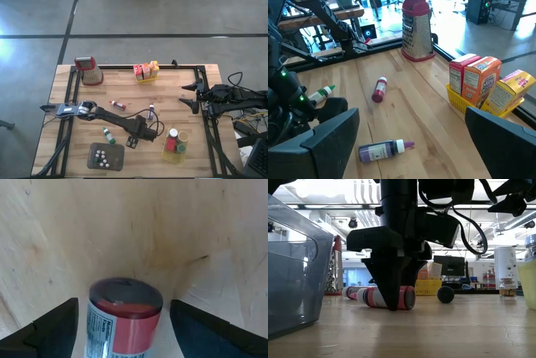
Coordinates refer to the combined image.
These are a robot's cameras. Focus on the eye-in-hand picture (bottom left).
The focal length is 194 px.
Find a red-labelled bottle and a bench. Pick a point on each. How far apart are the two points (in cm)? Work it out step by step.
Red-labelled bottle: at (120, 328), depth ≈ 8.1 cm
Bench: at (165, 217), depth ≈ 9.5 cm
Gap across the image ≈ 5.5 cm
Depth gap = 9.5 - 8.1 = 1.4 cm
Distance = √(gap across the image² + depth gap²) = √(5.5² + 1.4²) = 5.7 cm
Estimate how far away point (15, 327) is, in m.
0.129
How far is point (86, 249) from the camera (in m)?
0.105
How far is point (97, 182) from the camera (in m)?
0.093
